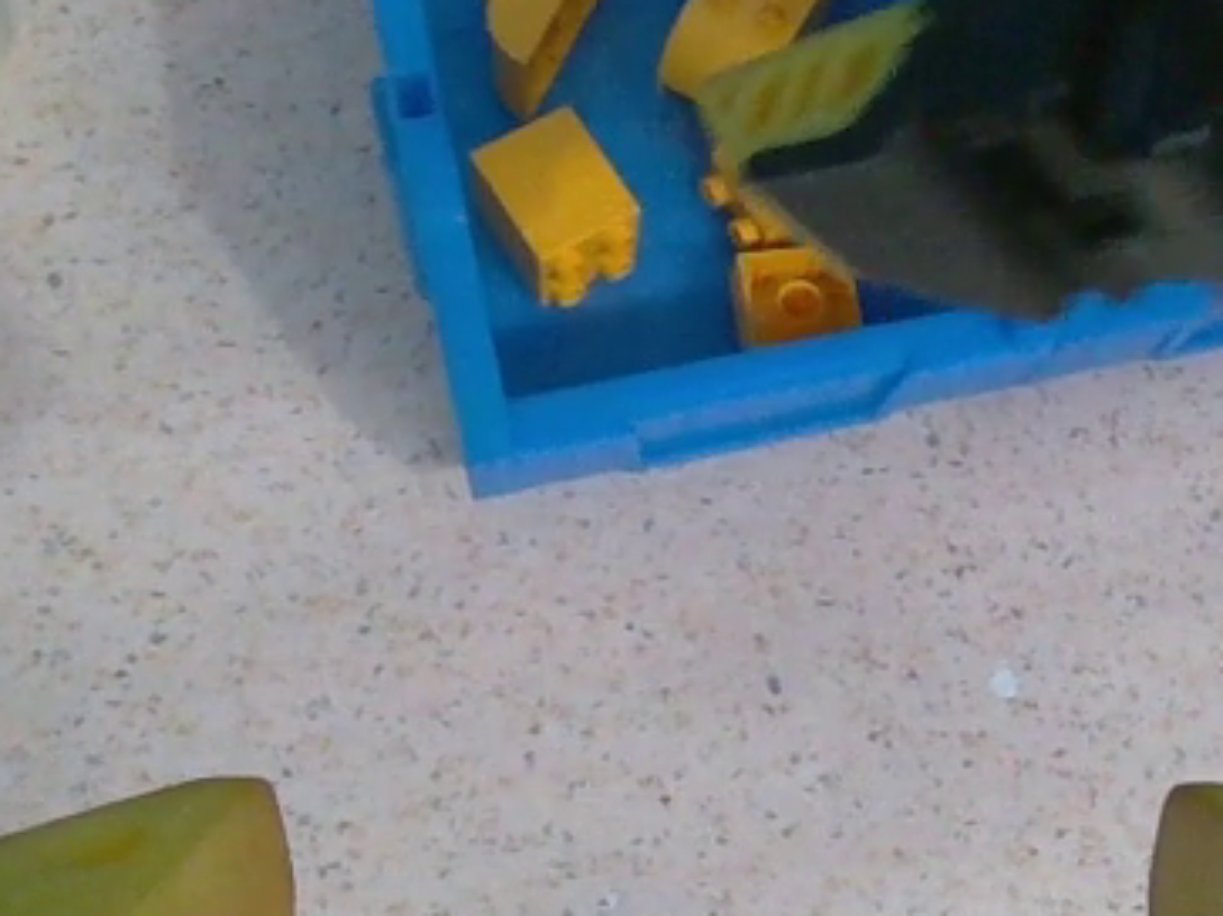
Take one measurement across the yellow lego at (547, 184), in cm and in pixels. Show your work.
True size ~ 4.8 cm
Edge pixels: (515, 128), (601, 278)
Size in pixels = sqrt((601 - 515)**2 + (278 - 128)**2) = 173 px
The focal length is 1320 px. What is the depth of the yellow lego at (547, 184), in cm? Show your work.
Depth = focal length * true size / size in pixels = 1320 * 4.8 / 173 = 36.6 cm
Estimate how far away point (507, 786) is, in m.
0.336
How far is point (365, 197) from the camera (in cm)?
39.2
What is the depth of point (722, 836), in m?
0.337
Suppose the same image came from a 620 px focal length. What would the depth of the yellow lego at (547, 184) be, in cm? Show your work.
Depth = focal length * true size / size in pixels = 620 * 4.8 / 173 = 17.2 cm
